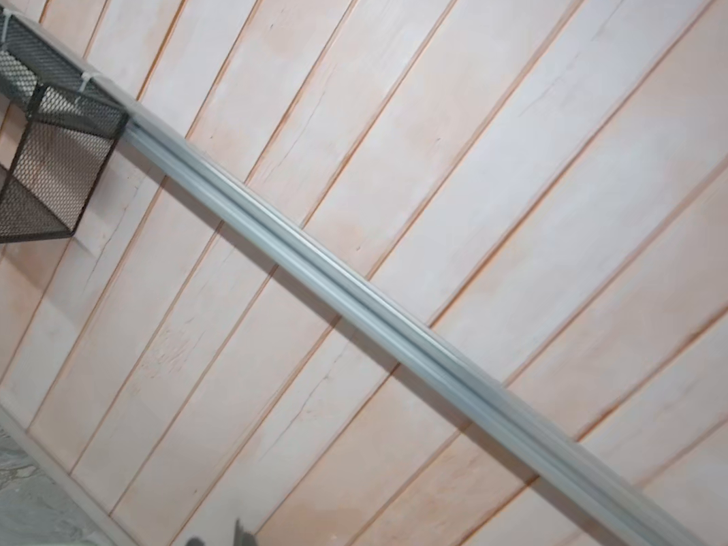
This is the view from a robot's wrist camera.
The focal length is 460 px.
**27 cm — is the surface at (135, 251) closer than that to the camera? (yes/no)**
no

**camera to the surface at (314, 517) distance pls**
roughly 46.5 cm

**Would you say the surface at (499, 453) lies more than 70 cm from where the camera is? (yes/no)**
no

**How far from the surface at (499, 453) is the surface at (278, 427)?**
roughly 20.0 cm

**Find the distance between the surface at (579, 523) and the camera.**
roughly 44.4 cm

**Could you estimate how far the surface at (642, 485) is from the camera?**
roughly 43.6 cm

